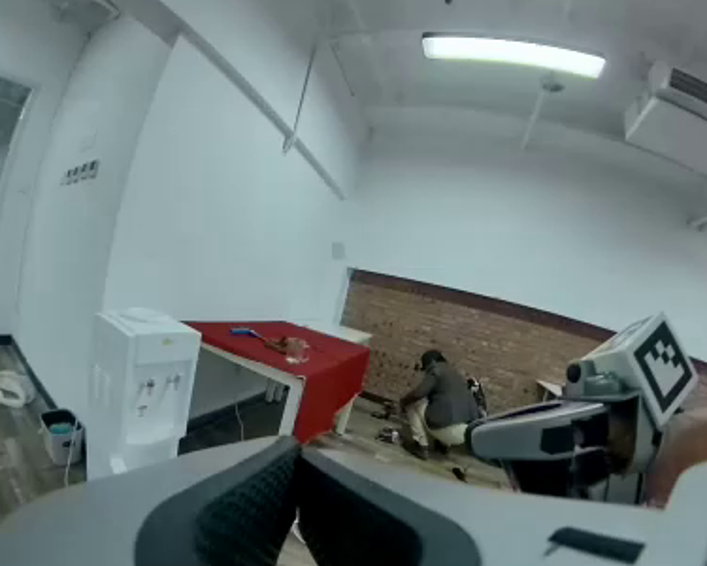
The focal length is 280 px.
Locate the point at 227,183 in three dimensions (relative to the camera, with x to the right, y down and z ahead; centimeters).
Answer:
(-69.5, -58.2, 148.8)

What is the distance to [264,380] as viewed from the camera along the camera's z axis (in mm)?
2276

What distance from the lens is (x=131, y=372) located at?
0.65 metres

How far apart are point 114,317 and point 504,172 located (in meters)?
3.53

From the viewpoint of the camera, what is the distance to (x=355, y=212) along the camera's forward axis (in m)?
3.32

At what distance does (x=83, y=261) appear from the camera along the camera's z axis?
0.97 m

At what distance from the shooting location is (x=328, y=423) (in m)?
1.42

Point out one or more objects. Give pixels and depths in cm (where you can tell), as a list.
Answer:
- brick wall [521,332]: 278.8 cm
- person [449,397]

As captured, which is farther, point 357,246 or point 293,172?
point 357,246

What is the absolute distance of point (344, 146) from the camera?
9.251 ft

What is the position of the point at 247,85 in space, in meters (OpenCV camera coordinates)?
(-0.566, -1.182, 1.451)

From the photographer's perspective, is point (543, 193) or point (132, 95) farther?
point (543, 193)

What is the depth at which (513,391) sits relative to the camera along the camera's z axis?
8.956 feet

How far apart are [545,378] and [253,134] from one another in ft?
11.01

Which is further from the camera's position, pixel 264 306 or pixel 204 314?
pixel 264 306

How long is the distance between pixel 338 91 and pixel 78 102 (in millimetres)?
2194

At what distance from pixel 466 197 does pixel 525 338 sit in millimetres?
1572

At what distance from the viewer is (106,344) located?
67.8 centimetres
